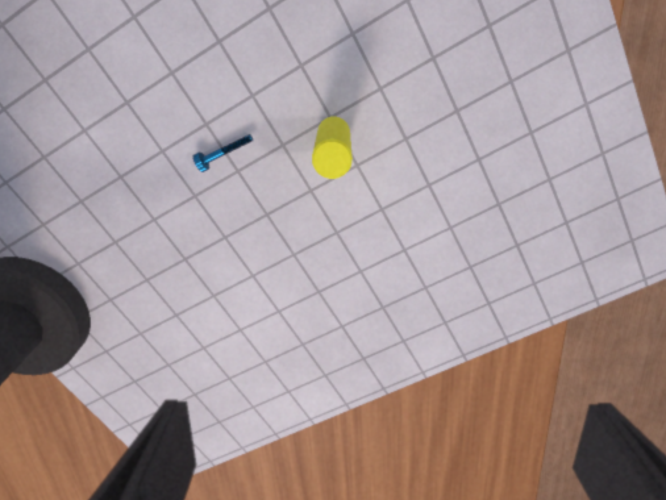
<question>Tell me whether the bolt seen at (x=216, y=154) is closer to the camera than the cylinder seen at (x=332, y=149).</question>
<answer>No.</answer>
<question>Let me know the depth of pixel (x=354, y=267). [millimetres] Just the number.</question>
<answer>330</answer>
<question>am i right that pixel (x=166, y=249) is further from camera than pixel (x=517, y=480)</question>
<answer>No.</answer>
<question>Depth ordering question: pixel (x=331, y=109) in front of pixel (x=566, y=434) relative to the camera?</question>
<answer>Yes.</answer>
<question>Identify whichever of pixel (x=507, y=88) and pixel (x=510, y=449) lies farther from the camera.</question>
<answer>pixel (x=510, y=449)</answer>
